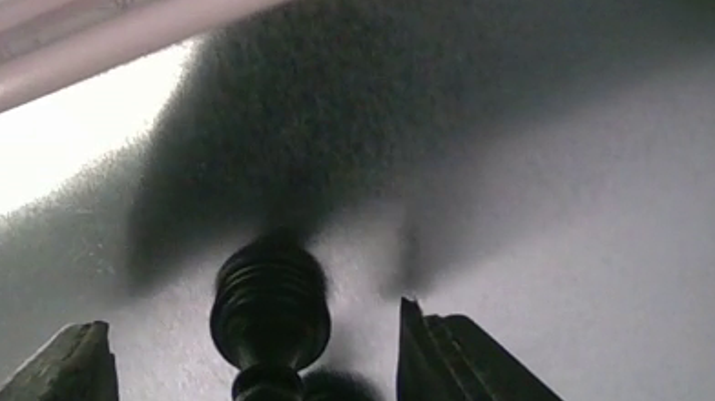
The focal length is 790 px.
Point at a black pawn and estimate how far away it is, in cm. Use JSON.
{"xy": [269, 307], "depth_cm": 10.2}
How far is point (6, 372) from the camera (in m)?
0.113
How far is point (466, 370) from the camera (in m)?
0.079
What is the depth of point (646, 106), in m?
0.097
